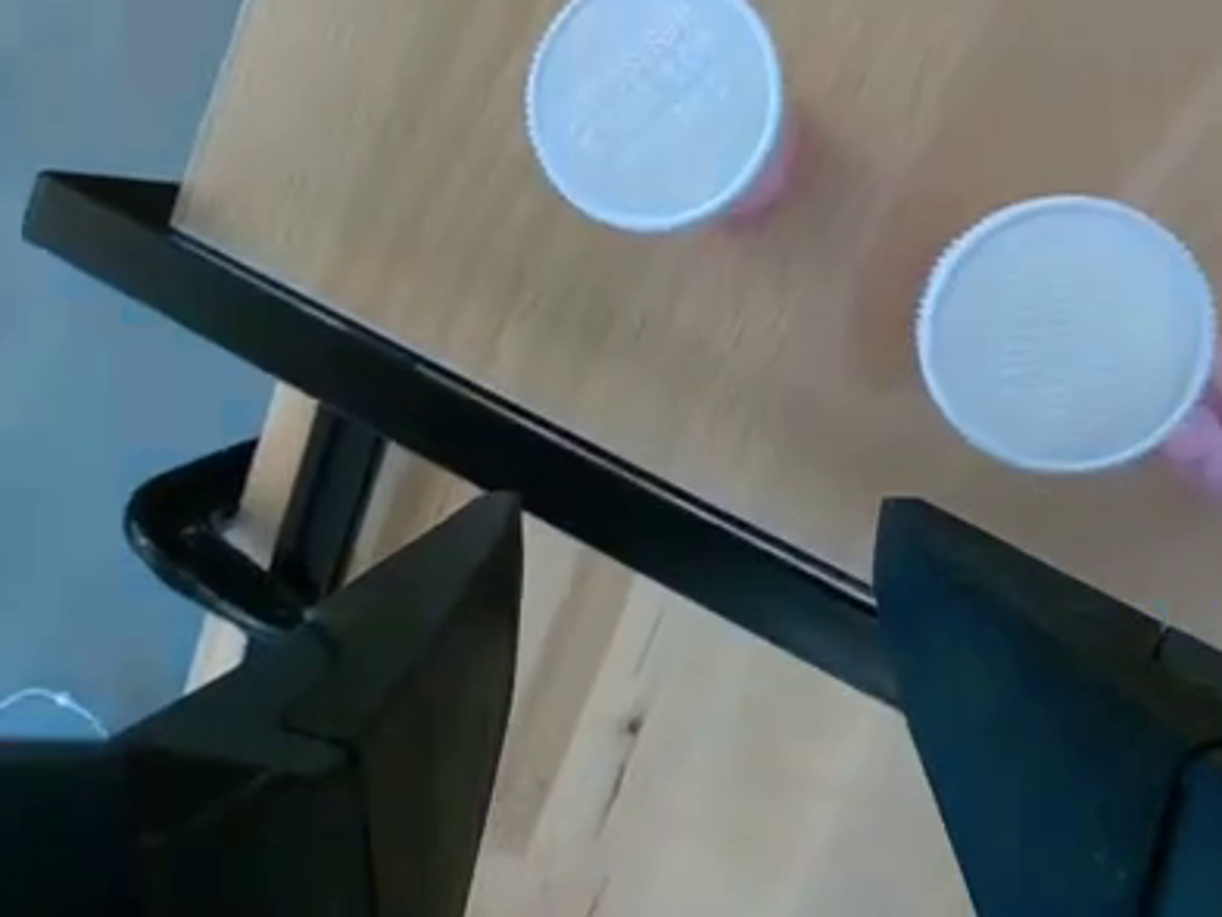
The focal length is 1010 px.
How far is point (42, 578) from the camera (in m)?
1.456
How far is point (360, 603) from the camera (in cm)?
7.7
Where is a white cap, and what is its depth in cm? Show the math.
Pixel: (653, 95)
Edges: (528, 98), (784, 98)
Span in pixels = 784 - 528 = 256 px
True span ≈ 2.5 cm
Distance = focal length · true span / span in pixels = 1010 · 2.5 / 256 = 9.9 cm
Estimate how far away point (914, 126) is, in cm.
15.1
